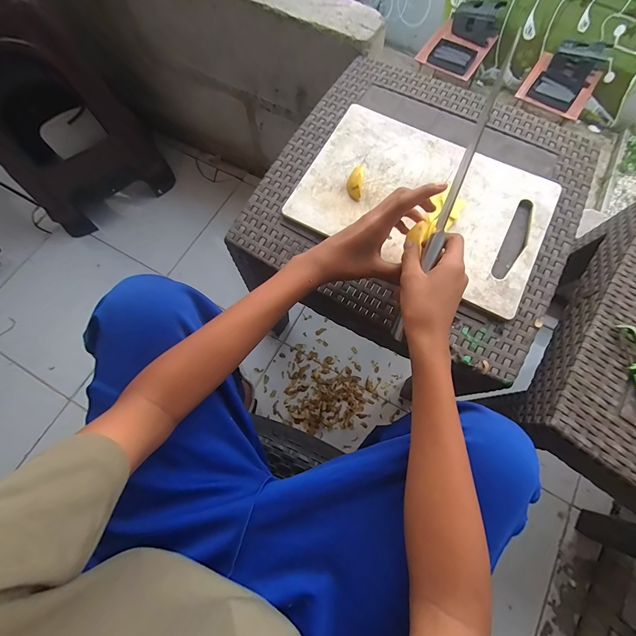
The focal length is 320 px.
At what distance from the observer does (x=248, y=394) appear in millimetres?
755

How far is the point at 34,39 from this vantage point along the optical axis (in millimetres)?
655

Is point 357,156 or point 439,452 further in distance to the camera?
point 357,156

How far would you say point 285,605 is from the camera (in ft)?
1.08

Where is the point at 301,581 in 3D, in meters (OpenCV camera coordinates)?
(-0.018, 0.282, 0.339)

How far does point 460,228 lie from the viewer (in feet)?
1.47

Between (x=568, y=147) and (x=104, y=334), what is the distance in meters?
0.72

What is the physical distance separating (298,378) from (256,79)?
2.382 feet

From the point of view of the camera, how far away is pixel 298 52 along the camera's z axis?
0.63 m

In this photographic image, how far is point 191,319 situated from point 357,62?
535mm

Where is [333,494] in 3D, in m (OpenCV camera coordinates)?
(0.018, 0.195, 0.350)

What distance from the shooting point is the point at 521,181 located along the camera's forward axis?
18.67 inches

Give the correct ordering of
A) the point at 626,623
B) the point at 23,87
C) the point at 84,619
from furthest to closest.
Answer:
1. the point at 23,87
2. the point at 626,623
3. the point at 84,619

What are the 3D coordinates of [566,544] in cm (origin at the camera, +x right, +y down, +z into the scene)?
(57.6, 52.5, 73.6)

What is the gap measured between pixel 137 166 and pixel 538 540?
1.41 m

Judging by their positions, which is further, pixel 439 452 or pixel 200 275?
pixel 200 275

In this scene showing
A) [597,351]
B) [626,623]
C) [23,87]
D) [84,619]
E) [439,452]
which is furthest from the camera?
[23,87]

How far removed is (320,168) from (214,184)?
0.72 meters

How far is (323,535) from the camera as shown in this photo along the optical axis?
0.35 meters

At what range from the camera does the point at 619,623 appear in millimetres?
641

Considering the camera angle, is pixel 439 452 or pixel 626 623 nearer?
pixel 439 452

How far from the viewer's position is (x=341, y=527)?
0.35m

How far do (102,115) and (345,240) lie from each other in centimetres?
77.5
